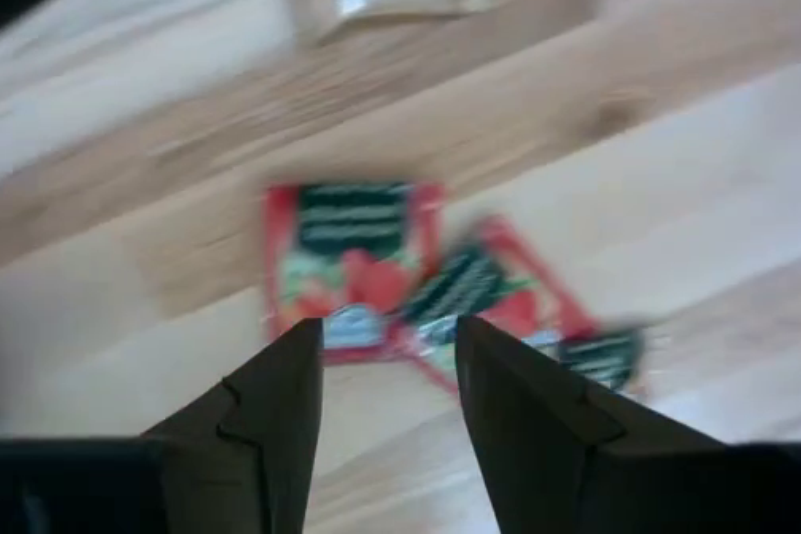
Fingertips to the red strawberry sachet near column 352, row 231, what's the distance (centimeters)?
roughly 9.0 cm

